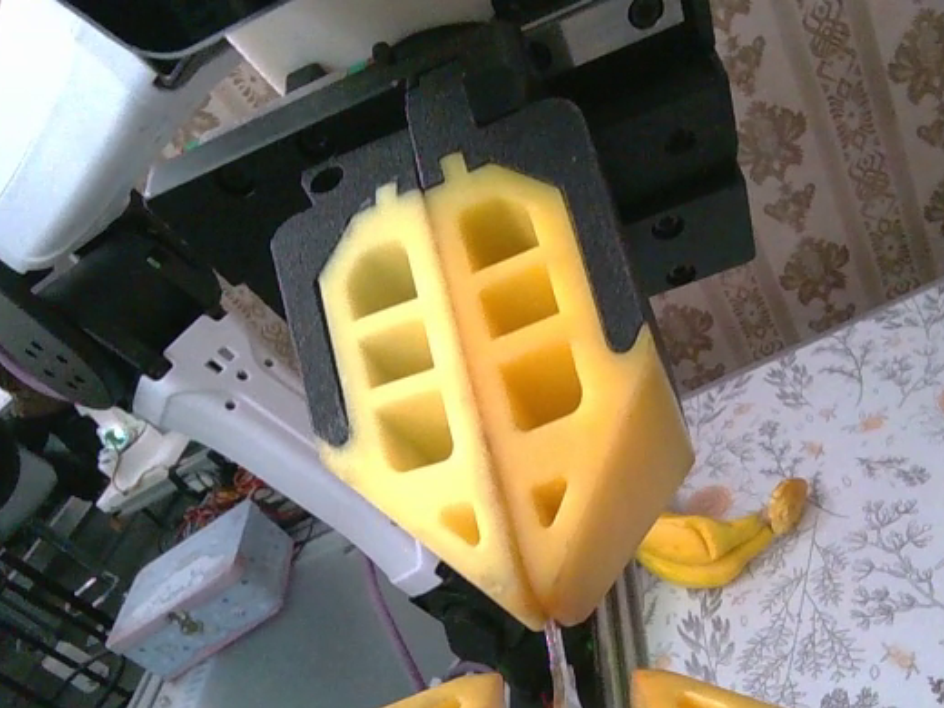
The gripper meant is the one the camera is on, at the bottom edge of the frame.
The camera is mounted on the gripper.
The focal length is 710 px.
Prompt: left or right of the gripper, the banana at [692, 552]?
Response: Right.

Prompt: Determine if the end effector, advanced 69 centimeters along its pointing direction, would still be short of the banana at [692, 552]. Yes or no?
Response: No.

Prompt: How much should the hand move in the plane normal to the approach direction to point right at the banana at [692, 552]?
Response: 9.1 centimeters right / 20.2 centimeters down.

